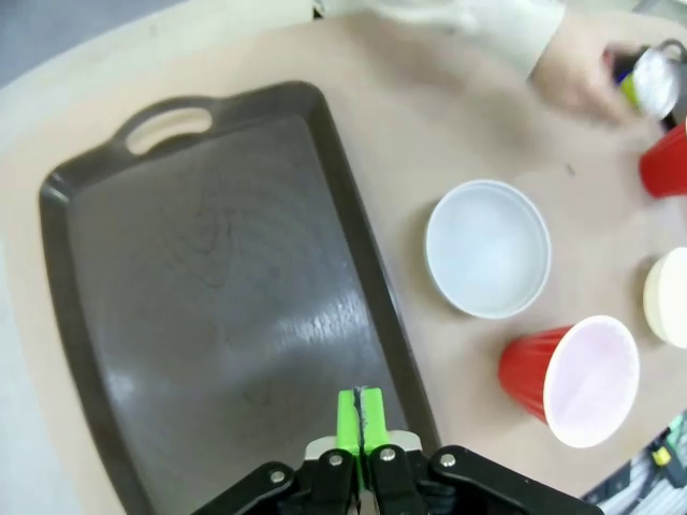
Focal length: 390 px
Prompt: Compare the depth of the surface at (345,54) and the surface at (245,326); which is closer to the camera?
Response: The surface at (245,326).

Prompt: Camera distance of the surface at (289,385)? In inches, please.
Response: Estimated at 11.7 inches.

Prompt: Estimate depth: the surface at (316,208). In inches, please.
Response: About 12.4 inches from the camera.

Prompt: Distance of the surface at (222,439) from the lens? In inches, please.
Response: Estimated at 11.3 inches.

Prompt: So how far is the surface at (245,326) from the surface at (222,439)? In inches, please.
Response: Close to 3.8 inches.

